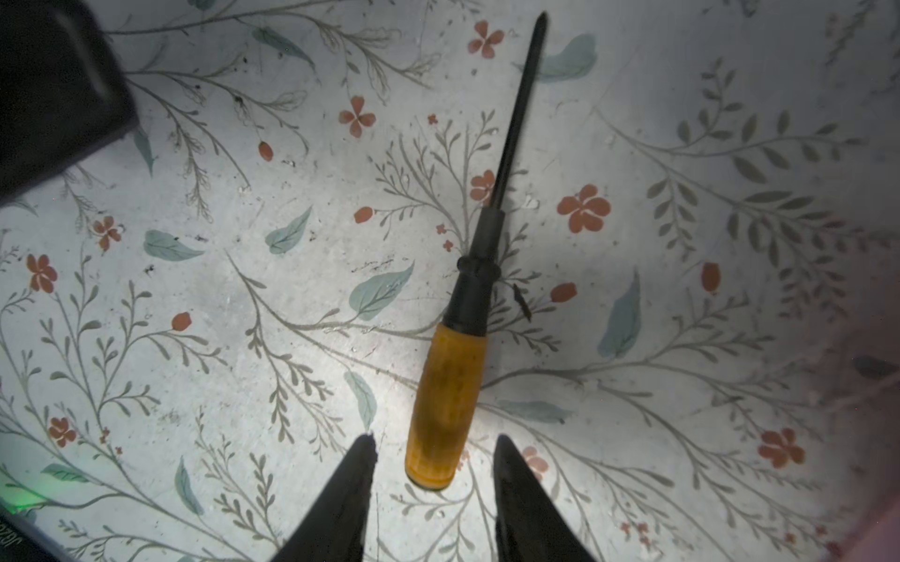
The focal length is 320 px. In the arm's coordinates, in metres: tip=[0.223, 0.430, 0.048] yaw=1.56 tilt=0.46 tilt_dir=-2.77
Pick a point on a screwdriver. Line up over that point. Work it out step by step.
Screwdriver: at (454, 364)
Where the gripper would land: (438, 426)
Offset right in the picture ≈ 0.006 m
Offset up in the picture ≈ 0.020 m
Picture right, in the arm's axes = (cos(yaw), sin(yaw)) = (cos(1.56), sin(1.56)) = (0.011, 1.000)
Picture up, in the arm's axes = (-sin(yaw), cos(yaw)) = (-1.000, 0.011)
Move = offset right × picture right + offset up × picture up = 0.006 × (0.011, 1.000) + 0.020 × (-1.000, 0.011) = (-0.020, 0.006) m
New position = tip + move = (0.223, 0.430) + (-0.020, 0.006) = (0.203, 0.436) m
Distance to move = √((-0.020)² + 0.006²) = 0.021 m
Lined up to begin with (within 0.02 m)? 0.021 ≥ 0.02, so no
